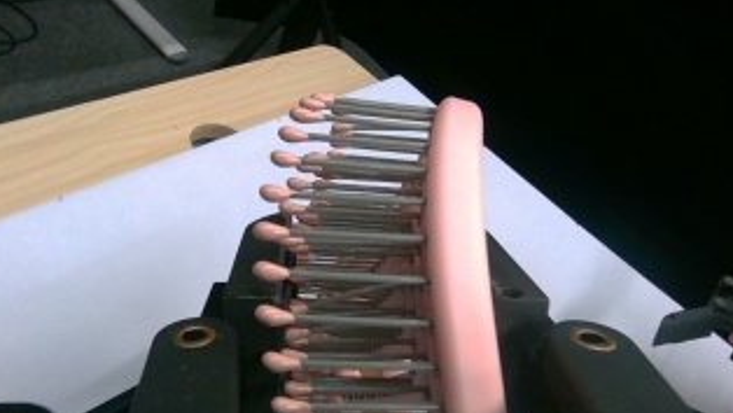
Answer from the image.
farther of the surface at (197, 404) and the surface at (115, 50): the surface at (115, 50)
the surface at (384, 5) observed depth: 147.3 cm
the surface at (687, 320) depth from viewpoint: 34.9 cm
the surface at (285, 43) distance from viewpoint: 162.7 cm
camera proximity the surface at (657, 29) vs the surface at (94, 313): the surface at (94, 313)
